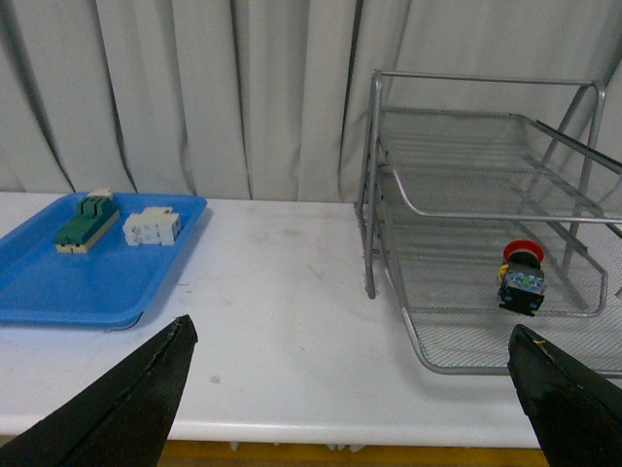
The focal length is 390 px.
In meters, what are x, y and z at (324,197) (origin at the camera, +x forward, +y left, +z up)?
(0.738, -0.025, 0.078)

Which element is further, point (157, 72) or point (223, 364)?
point (157, 72)

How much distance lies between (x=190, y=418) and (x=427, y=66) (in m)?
0.580

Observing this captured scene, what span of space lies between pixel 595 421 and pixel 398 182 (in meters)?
0.346

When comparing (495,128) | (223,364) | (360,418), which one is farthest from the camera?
(495,128)

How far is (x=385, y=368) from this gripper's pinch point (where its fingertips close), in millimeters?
342

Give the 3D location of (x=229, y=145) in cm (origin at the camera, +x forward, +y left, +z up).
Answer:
(67.7, 14.1, 16.4)

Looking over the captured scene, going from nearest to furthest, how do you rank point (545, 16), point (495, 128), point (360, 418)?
1. point (360, 418)
2. point (545, 16)
3. point (495, 128)

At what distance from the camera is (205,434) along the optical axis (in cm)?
34.8

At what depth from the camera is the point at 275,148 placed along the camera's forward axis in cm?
68.9

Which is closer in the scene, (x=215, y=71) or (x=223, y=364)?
(x=223, y=364)

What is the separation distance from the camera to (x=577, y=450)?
0.251 ft

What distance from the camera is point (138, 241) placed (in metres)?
0.616

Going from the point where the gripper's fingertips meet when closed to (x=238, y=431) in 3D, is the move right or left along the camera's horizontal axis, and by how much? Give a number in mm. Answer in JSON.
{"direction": "left", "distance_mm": 74}

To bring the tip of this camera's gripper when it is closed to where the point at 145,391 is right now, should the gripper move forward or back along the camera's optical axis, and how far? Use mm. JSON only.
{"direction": "back", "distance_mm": 25}

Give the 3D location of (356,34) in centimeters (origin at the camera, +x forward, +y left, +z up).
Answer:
(58.7, -6.9, 31.1)

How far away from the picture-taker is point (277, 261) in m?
0.586

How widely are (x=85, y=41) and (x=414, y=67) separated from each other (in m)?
0.509

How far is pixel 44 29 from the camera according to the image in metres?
0.580

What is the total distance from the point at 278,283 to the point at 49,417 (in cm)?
47.4

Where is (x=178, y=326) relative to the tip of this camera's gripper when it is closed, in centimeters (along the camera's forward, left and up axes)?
(-1.0, 4.0, 0.1)

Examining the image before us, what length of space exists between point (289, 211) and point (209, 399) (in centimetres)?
41.6

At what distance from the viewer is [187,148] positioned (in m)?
0.692

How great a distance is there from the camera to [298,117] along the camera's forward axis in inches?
25.86

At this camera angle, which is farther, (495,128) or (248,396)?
(495,128)

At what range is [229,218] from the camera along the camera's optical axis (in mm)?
704

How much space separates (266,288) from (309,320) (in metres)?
0.085
